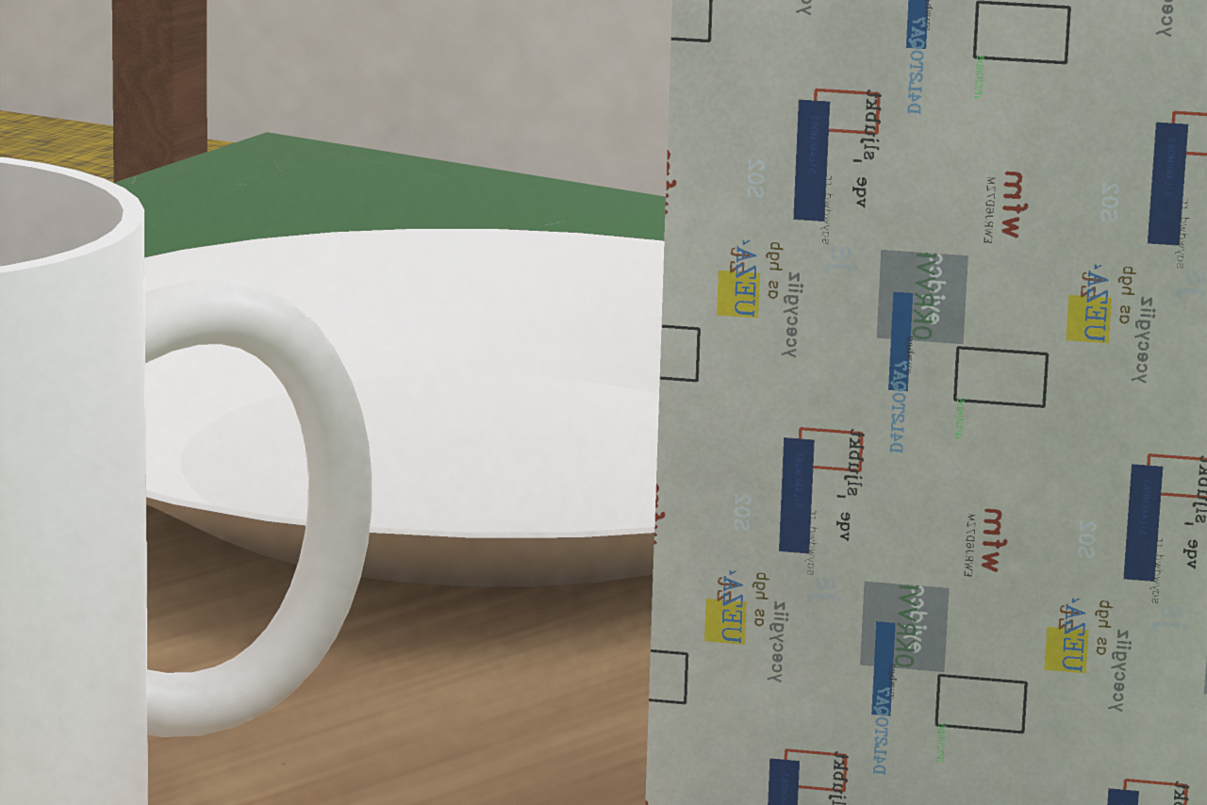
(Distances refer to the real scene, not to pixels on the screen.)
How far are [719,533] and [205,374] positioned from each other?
0.28m

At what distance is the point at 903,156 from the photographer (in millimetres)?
558

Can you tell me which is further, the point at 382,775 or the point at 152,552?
the point at 152,552

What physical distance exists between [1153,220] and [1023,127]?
2.3 cm

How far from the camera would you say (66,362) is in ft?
1.80

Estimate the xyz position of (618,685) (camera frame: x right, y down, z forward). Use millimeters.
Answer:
(3, 50, 688)

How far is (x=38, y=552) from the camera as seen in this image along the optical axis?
1.818ft

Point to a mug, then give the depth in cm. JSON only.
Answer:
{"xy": [96, 493], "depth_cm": 56.1}

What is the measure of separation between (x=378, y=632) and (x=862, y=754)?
149 millimetres

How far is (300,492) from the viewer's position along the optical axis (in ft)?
2.54

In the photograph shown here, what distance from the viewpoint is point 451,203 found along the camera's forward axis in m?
1.02

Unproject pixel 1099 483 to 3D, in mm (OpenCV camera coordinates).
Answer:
(72, 12, 567)

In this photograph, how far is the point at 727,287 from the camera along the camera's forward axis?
0.57 meters

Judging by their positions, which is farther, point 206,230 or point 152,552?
point 206,230

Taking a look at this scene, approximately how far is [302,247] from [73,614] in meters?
0.32

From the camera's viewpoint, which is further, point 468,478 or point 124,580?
point 468,478

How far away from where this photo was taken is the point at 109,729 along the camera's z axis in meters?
0.57

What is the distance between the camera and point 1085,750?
0.58 metres
